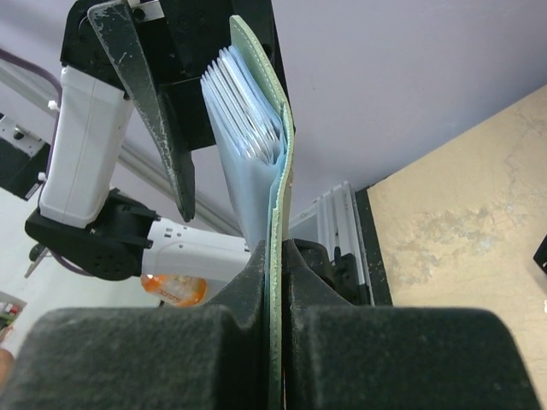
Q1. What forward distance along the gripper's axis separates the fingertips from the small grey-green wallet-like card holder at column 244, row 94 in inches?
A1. 1.4

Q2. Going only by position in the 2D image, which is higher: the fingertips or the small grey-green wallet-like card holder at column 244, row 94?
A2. the small grey-green wallet-like card holder at column 244, row 94

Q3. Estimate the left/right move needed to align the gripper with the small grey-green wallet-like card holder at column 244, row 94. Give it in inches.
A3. left 0.5

